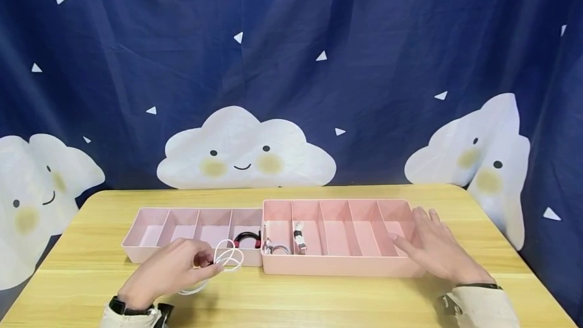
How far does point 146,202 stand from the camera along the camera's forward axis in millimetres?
761

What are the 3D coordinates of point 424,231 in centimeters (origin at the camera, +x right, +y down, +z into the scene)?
(23.8, 13.7, 60.0)

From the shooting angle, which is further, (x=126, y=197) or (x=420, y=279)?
(x=126, y=197)

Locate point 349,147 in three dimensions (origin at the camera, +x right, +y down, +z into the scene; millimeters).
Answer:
(139, -44, 774)

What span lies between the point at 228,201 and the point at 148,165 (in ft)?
0.762

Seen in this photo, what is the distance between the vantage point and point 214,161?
760mm

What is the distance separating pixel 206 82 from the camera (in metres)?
0.620

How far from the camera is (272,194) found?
2.732 feet

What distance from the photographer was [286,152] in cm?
77.2

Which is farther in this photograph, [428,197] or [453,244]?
[428,197]

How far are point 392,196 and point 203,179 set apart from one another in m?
0.488

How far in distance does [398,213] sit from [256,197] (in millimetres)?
344

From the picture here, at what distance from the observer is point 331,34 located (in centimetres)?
60.1

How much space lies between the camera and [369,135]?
75.1cm

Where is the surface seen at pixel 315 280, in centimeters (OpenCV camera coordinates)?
(4.4, 25.2, 61.2)

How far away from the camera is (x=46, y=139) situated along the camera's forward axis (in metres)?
0.655

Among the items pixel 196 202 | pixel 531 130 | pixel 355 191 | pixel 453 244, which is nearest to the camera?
pixel 453 244

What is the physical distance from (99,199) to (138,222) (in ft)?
0.729

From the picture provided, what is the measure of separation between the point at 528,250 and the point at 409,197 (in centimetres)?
24.0

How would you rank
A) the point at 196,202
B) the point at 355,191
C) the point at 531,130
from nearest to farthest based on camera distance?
the point at 531,130
the point at 196,202
the point at 355,191

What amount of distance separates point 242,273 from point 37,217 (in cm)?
47.4

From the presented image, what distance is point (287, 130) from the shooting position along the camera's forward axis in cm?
73.9
